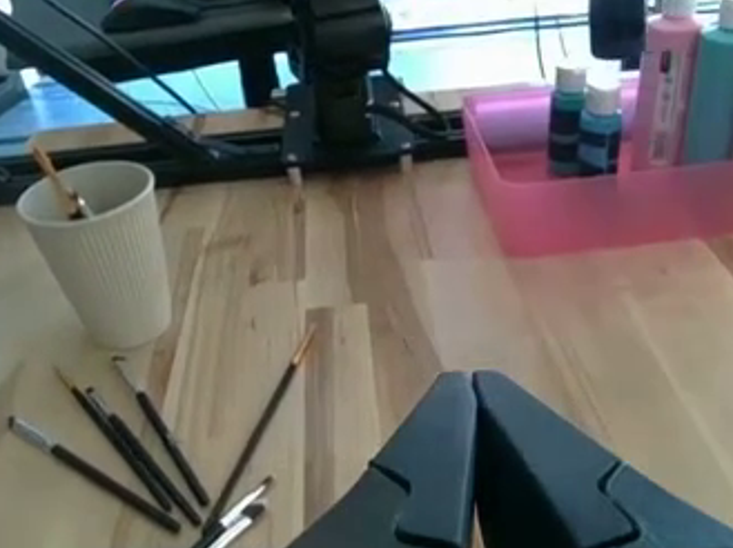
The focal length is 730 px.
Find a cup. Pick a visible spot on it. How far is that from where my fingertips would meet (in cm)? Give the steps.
Where the fingertips would meet: pixel (483, 397), depth ≈ 10.9 cm
Cup: pixel (103, 250), depth ≈ 43.9 cm
Ahead = object depth - fingertip depth = 43.9 - 10.9 = 33.0 cm
Right of the fingertips ≈ -19.9 cm
Down from the fingertips ≈ -3.3 cm
Total distance = √(ahead² + right² + down²) = √(33.0² + (-19.9)² + (-3.3)²) = 38.7 cm
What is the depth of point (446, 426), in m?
0.083
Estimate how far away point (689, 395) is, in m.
0.428
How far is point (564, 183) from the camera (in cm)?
51.6
